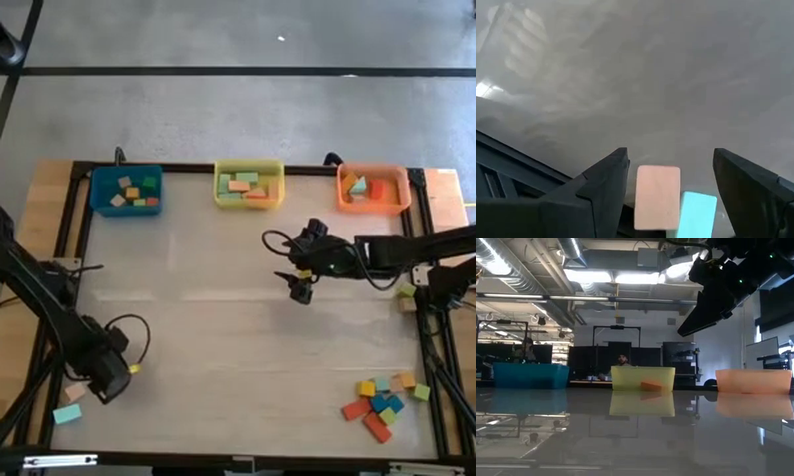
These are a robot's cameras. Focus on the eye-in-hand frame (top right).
Which is nearer to the camera, would you say: the tan block at pixel (657,197) or the point at (545,72)?
The point at (545,72).
Which is nearer to the camera, would you say: the point at (774,25) or the point at (542,178)?
The point at (774,25).
Which is nearer to the camera, would you say: the point at (695,78) or the point at (517,183)?
The point at (695,78).
Which is nearer to the camera, would you say: the point at (640,189) or the point at (527,24)?
The point at (527,24).
Q: distance between the point at (527,24) and the tan block at pixel (657,197)? A rough figure will do.
0.12 m.
